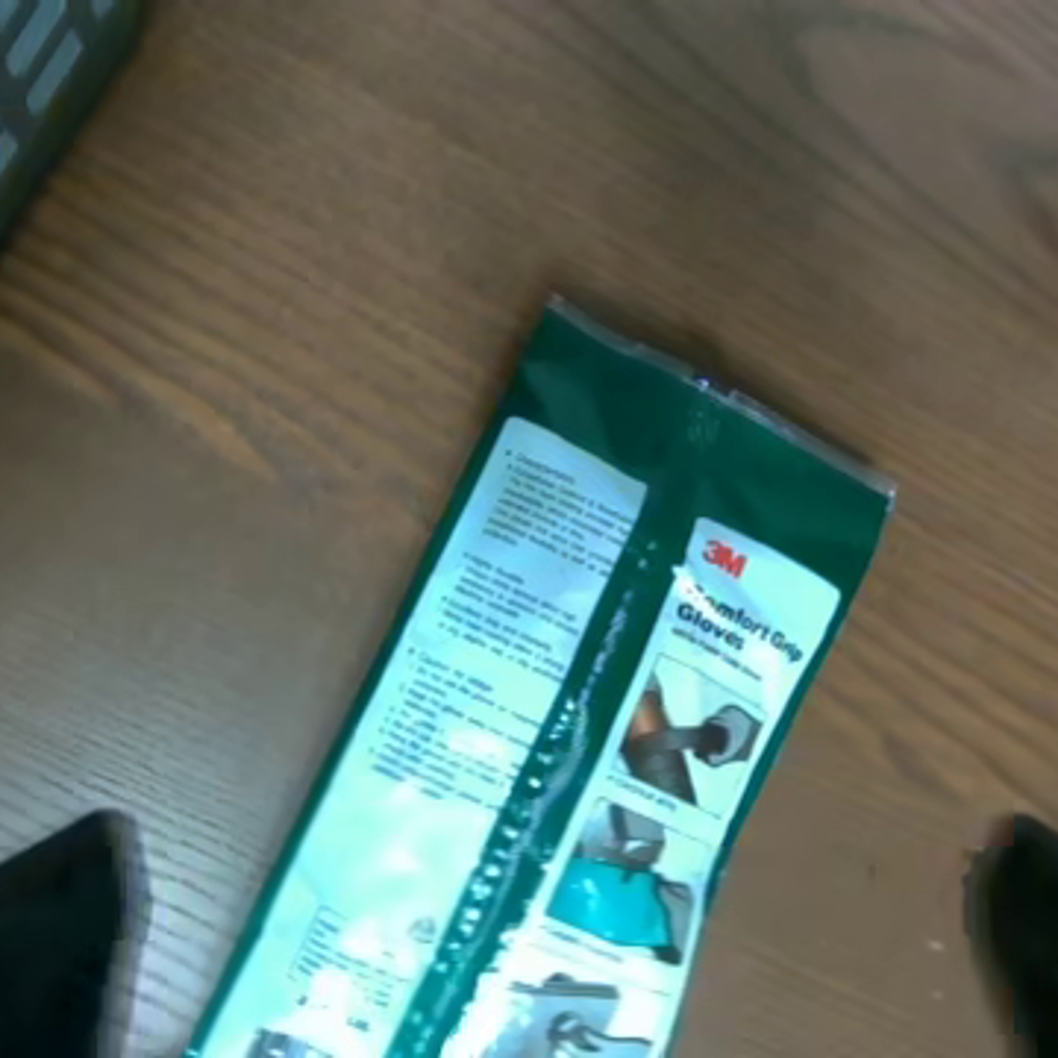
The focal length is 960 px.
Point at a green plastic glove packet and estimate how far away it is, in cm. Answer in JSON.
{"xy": [489, 894], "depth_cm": 28.3}
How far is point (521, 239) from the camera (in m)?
0.352
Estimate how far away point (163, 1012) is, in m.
0.308
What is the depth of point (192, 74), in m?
0.336
